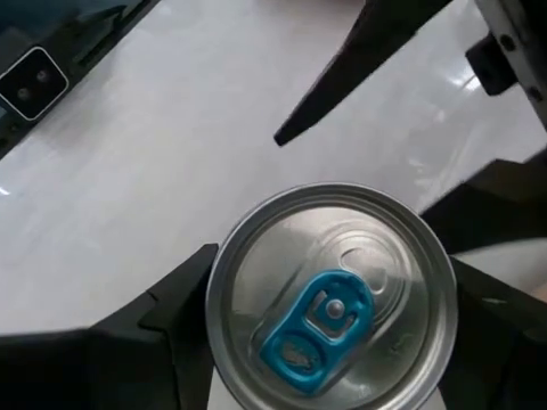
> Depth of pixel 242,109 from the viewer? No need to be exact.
30 cm
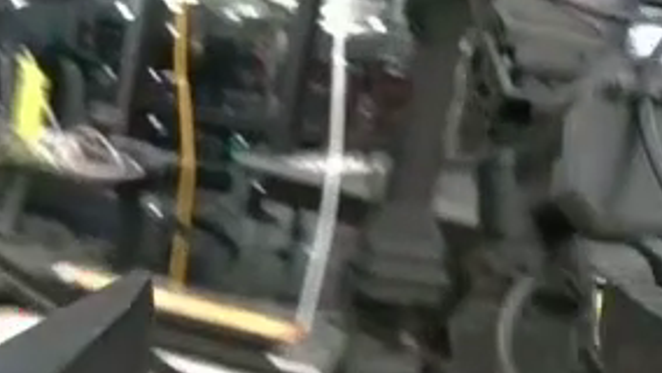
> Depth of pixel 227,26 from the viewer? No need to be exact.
316 cm
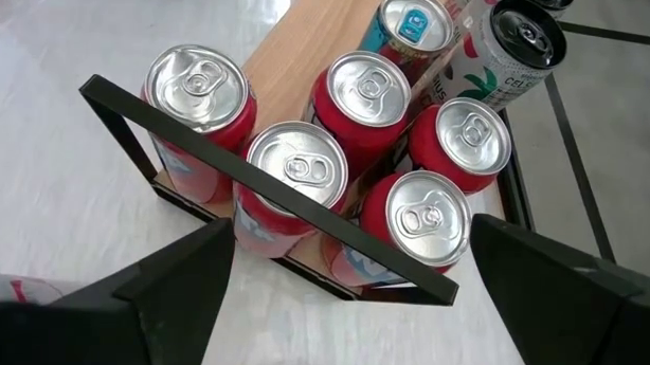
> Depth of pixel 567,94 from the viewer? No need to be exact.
176 cm
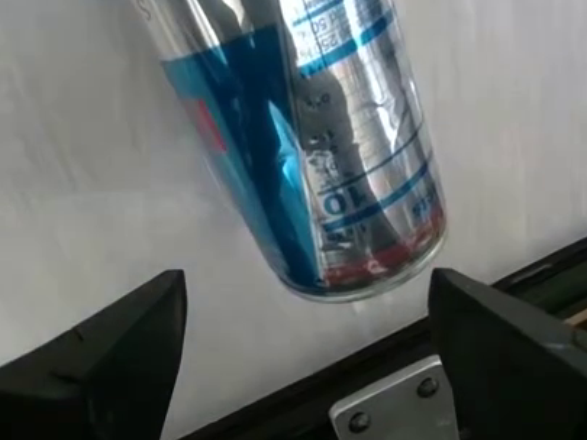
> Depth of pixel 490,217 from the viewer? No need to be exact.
18 cm
